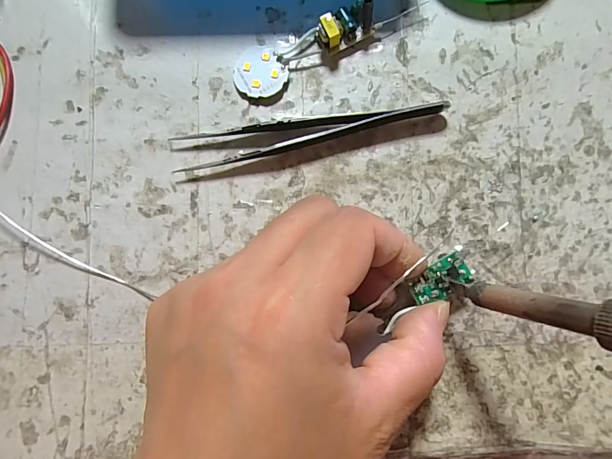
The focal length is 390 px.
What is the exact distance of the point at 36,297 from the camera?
168mm

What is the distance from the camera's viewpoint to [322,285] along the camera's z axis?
0.106 m

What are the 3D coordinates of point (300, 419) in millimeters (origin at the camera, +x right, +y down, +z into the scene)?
(-1, 48, 98)

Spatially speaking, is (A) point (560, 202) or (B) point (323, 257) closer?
(B) point (323, 257)

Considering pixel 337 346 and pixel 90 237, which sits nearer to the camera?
pixel 337 346

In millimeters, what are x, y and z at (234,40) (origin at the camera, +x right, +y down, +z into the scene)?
(-31, -83, 173)

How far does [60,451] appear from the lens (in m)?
0.163

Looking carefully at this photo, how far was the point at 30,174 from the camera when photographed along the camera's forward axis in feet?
0.564

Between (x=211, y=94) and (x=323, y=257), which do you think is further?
(x=211, y=94)

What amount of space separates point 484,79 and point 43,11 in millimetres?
197

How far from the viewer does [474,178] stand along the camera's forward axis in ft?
0.542

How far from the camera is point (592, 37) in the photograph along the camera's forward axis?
168mm

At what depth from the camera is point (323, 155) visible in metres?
0.168

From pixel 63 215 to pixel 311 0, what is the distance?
0.469ft

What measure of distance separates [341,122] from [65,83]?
123 mm

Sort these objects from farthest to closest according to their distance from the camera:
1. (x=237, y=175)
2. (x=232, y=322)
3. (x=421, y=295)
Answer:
1. (x=237, y=175)
2. (x=421, y=295)
3. (x=232, y=322)

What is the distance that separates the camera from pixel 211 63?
172 millimetres

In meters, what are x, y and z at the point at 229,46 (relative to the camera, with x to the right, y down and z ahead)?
(-0.034, -0.080, 0.172)

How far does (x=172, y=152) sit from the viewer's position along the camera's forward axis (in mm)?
170

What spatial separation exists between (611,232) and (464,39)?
101mm

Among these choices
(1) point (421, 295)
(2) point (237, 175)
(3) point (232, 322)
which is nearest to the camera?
(3) point (232, 322)

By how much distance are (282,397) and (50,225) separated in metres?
0.134

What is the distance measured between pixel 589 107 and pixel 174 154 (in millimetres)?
177
